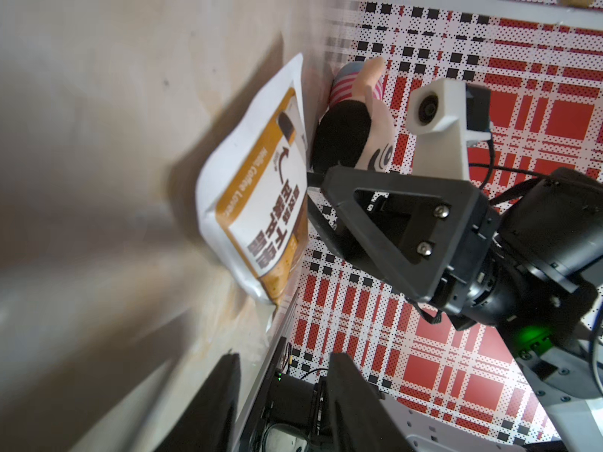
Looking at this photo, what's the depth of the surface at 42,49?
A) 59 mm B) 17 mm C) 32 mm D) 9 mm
C)
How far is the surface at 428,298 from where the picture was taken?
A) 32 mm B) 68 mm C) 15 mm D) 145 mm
D)
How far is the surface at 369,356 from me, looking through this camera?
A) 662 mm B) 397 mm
A)
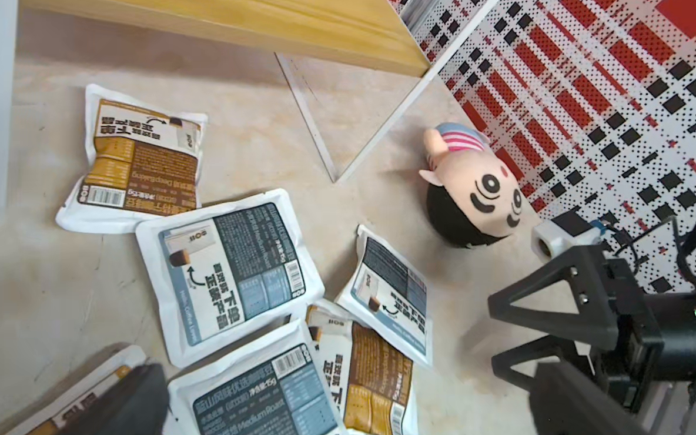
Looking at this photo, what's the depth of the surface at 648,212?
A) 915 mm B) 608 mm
B)
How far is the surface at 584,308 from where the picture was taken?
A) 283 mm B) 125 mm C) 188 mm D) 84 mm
A)
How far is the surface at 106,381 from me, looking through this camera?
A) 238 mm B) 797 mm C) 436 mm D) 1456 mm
A)
